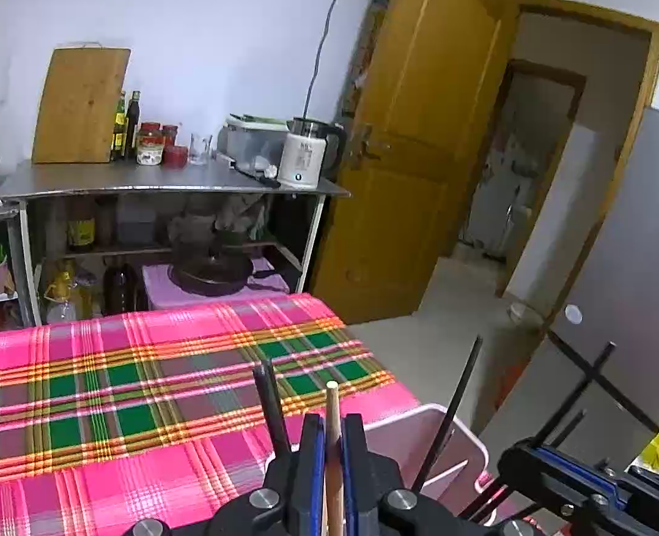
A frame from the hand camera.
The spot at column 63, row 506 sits 0.215m from the camera.
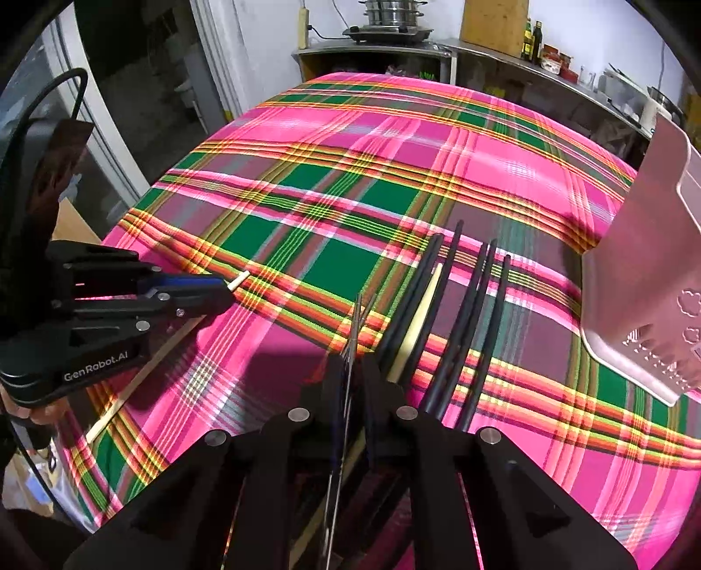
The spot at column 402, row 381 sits 0.127m from the camera.
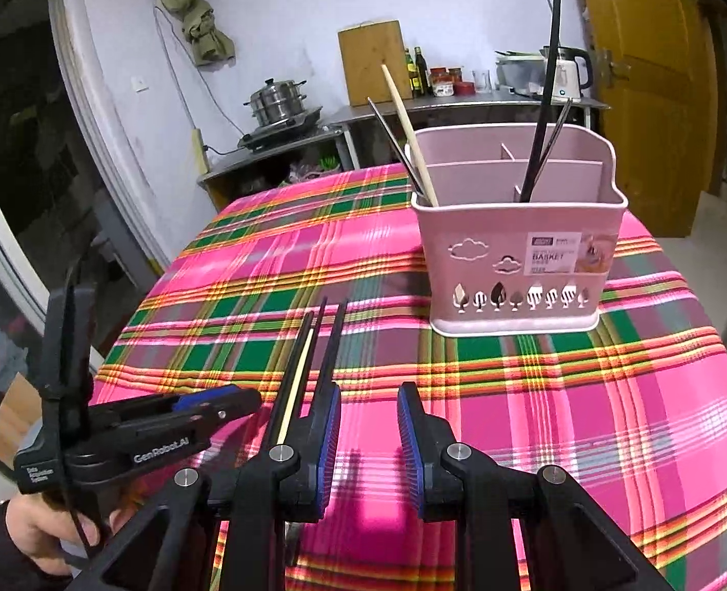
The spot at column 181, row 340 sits 0.336m from the camera.
